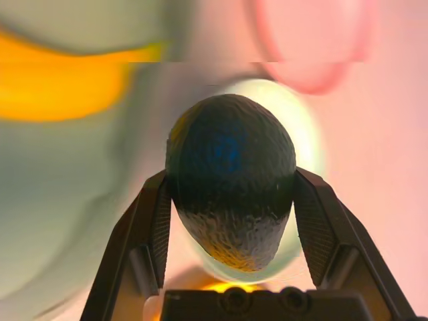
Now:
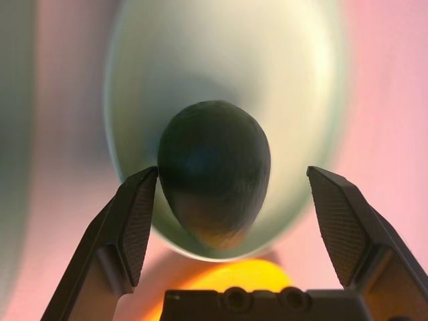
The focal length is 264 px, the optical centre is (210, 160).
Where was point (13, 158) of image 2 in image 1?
[133, 177]
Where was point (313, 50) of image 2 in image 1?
[310, 140]
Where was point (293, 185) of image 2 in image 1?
[289, 231]
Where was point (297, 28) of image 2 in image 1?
[300, 125]
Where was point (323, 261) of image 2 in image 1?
hidden
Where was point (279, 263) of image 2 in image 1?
hidden
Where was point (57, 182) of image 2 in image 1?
hidden
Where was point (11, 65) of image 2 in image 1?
[144, 131]
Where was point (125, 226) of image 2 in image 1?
on the gripper
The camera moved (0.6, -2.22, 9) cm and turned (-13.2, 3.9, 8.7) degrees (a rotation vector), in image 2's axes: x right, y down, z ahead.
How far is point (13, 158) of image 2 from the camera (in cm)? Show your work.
Match in image 1: (133, 177)
Lens distortion: small
Corrected for the turn = (133, 177) rotated by (13.2, -3.9, -8.7) degrees = (111, 129)
Disparity in x = 111 - 13 = 98 px
Pixels from centre = 111 - 210 = -99 px
Depth = (focal length × move right - pixels from centre × move ahead) / disparity = (264 × 0.6 - (-99) × 9) / 98 = (158.4 - (-891)) / 98 = 1049.4 / 98 = 10.7 cm
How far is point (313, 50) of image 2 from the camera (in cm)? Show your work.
Match in image 1: (310, 140)
Lens distortion: small
Corrected for the turn = (310, 140) rotated by (13.2, -3.9, -8.7) degrees = (286, 64)
Disparity in x = 286 - 313 = -27 px
Pixels from centre = 286 - 210 = 76 px
Depth = (focal length × move right - pixels from centre × move ahead) / disparity = (264 × 0.6 - 76 × 9) / (-27) = (158.4 - 684) / (-27) = -525.6 / (-27) = 19.5 cm
